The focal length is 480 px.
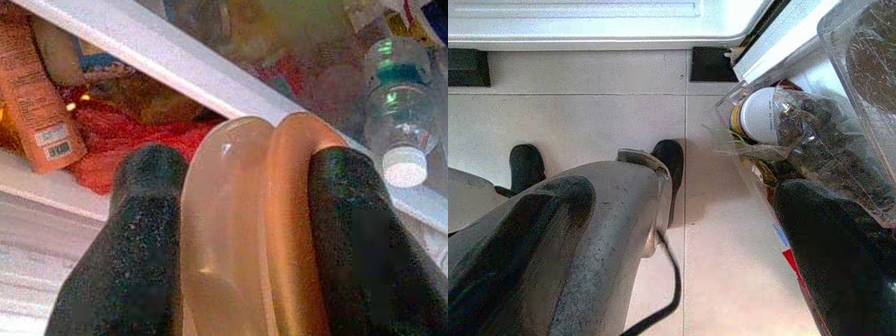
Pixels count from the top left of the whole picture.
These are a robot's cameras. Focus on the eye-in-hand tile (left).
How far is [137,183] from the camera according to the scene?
3.23 inches

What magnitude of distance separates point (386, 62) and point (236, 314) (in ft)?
1.158

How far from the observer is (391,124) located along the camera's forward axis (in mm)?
357

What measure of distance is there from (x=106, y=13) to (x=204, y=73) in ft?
0.209

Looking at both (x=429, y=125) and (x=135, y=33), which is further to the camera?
(x=429, y=125)

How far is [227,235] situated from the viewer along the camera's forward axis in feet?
0.254

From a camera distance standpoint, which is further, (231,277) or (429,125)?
(429,125)

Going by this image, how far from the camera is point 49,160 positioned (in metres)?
0.376

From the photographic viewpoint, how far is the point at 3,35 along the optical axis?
344 millimetres

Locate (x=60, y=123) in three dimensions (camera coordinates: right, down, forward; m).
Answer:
(-0.134, -0.037, 0.380)

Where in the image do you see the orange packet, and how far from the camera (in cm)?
[27, 91], 35.9 cm

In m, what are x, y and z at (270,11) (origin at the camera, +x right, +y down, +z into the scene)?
(0.041, -0.142, 0.423)

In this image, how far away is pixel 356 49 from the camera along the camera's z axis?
0.442 m

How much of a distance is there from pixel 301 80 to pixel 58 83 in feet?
0.689

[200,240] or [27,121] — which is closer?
[200,240]

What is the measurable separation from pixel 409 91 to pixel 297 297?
328mm

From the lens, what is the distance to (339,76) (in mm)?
423

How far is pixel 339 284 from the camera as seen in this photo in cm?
6.4
